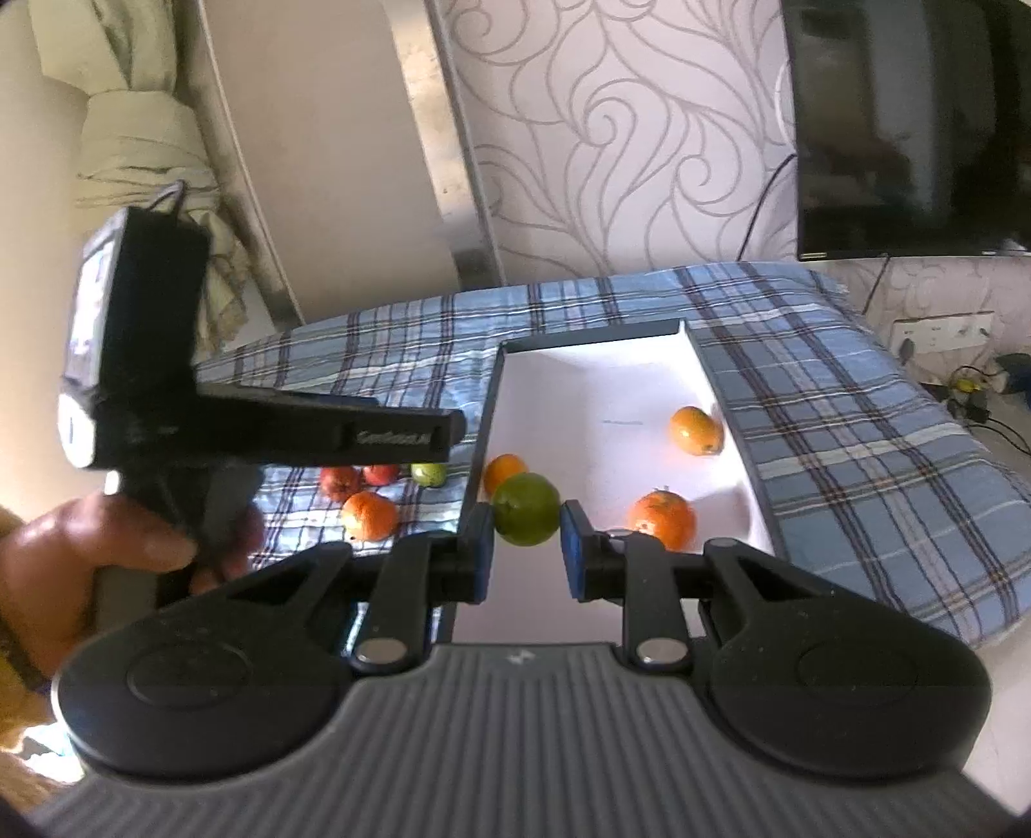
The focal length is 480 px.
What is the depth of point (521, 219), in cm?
67.9
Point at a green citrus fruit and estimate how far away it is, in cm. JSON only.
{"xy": [528, 501], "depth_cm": 13.6}
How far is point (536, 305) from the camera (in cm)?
56.2
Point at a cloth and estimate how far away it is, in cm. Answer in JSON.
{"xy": [886, 499], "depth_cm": 24.5}
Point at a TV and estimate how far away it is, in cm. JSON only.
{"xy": [882, 170], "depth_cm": 49.5}
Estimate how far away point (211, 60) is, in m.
0.464
